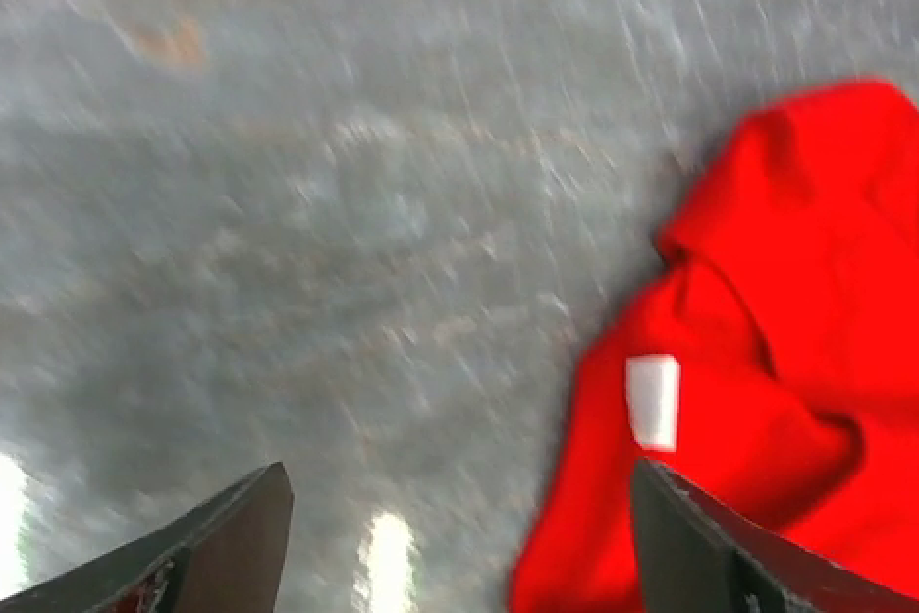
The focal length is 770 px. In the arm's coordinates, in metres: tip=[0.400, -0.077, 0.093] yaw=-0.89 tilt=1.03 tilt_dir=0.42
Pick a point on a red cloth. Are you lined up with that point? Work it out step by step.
Red cloth: pixel (874, 336)
Going straight down, the gripper lands at: (353, 473)
Offset right in the image ≈ 0.185 m
Offset up in the image ≈ 0.047 m
Image right, in the arm's axes = (cos(yaw), sin(yaw)) = (cos(-0.89), sin(-0.89)) = (0.629, -0.777)
Image up, in the arm's axes = (-sin(yaw), cos(yaw)) = (0.777, 0.629)
Move = offset right × image right + offset up × image up = 0.185 × (0.629, -0.777) + 0.047 × (0.777, 0.629) = (0.153, -0.114) m
Goal = tip + move = (0.400, -0.077) + (0.153, -0.114) = (0.553, -0.191) m
Distance to move = √(0.153² + (-0.114)²) = 0.191 m
Lined up (within 0.02 m)? 0.191 ≥ 0.02, so no
